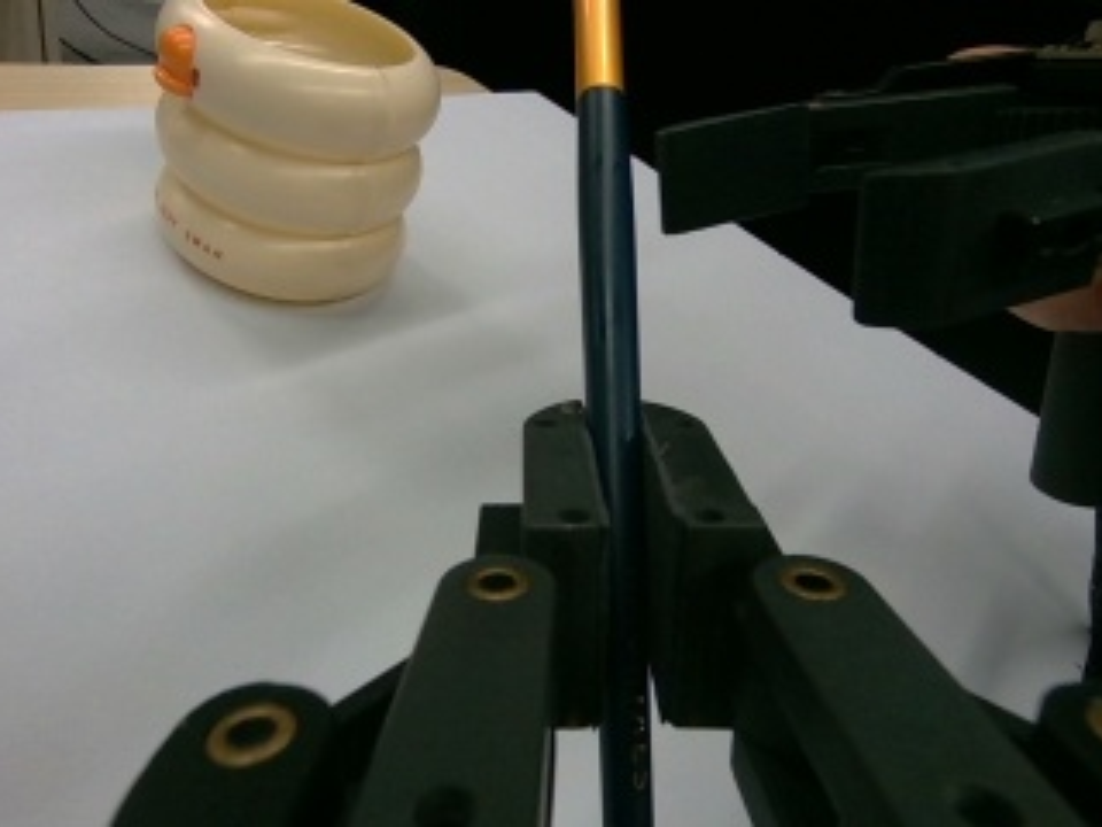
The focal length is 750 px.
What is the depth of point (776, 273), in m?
0.49
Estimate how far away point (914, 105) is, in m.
0.17
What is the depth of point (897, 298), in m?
0.10
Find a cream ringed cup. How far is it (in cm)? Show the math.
Position in the image: (294, 156)
Edges: (163, 151), (418, 151)
Apparent size = 418 - 163 = 255 px
Physical size: about 9.2 cm
Depth = focal length * physical size / apparent size = 750 * 9.2 / 255 = 27.1 cm
